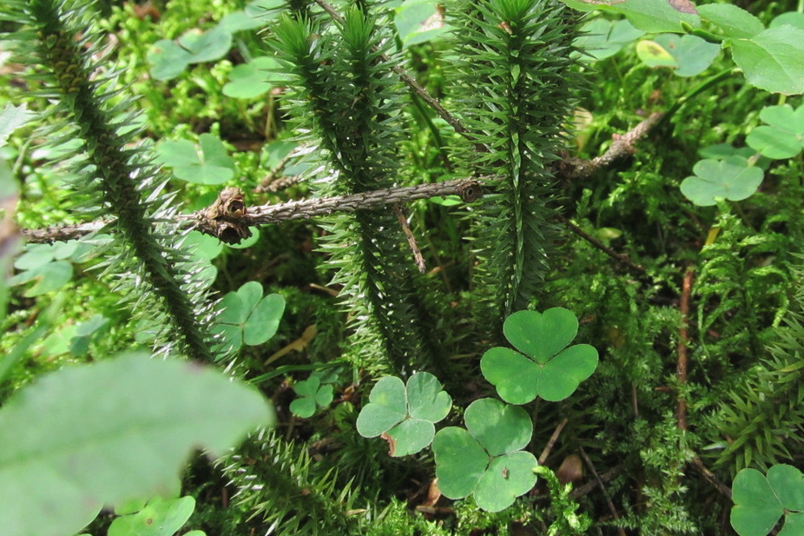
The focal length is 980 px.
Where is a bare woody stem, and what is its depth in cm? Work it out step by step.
Location: (244, 215)
Edges: (30, 242), (662, 117)
Apparent size = √((662 − 30)² + (242 − 117)²) = 644 px
Actual size ≈ 13.0 cm
Depth = focal length × actual size / apparent size = 980 × 13.0 / 644 = 19.8 cm
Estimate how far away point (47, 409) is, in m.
0.123
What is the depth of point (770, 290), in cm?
24.6
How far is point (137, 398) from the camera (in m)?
0.120
